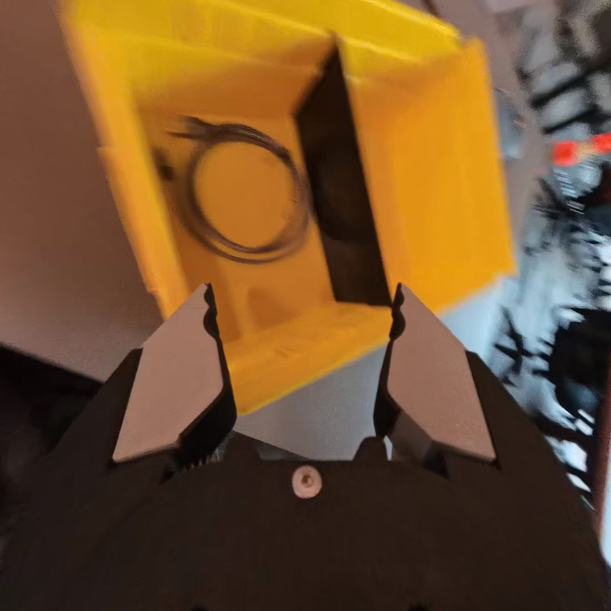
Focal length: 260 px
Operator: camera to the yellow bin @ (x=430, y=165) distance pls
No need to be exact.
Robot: From where the picture was taken, the yellow bin @ (x=430, y=165) is about 0.27 metres away.
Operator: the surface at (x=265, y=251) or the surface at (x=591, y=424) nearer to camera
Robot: Of the surface at (x=591, y=424) and the surface at (x=265, y=251), the one nearer the lens is the surface at (x=265, y=251).
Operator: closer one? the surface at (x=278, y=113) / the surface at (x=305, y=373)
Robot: The nearer to the camera, of the surface at (x=278, y=113) and the surface at (x=305, y=373), is the surface at (x=305, y=373).
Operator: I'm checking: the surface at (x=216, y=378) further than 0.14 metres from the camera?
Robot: no
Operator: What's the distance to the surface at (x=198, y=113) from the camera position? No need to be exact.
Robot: Along the camera's viewing axis, the surface at (x=198, y=113) is 0.20 metres out.
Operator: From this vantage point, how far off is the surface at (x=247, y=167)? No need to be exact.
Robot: Relative to the camera, the surface at (x=247, y=167) sits at a depth of 0.22 metres.
